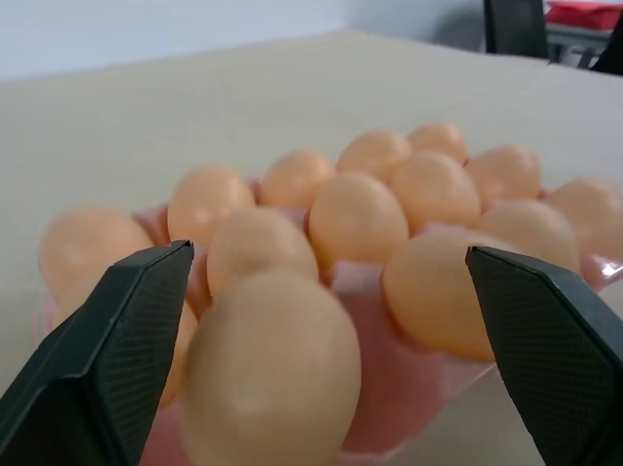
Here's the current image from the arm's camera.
Looking at the egg at (274, 375) and point (196, 212), the one further back is point (196, 212).
In this photo, of point (533, 295) and point (442, 213), the one closer to the camera is point (533, 295).
The distance from point (313, 185) to the egg at (274, 375) is 11 centimetres.
The camera depth at point (603, 375) is 6 centimetres.
The vector from point (513, 282) to point (202, 382) has a length of 7 centimetres.
Between point (202, 382) and point (313, 185), the one more in the foreground is point (202, 382).
